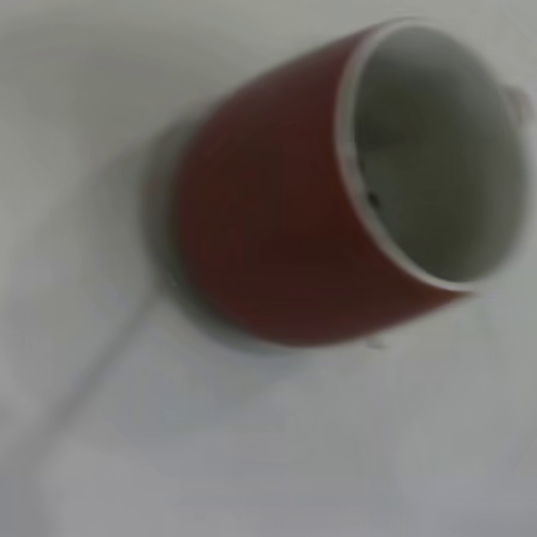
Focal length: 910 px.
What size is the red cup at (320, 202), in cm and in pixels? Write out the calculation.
Real size ≈ 11.4 cm
Edge pixels: (183, 261), (516, 119)
Size in pixels = sqrt((516 - 183)^2 + (261 - 119)^2) = 362 px
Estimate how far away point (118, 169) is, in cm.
29.2
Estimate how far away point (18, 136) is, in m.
0.273
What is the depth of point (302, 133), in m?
0.240
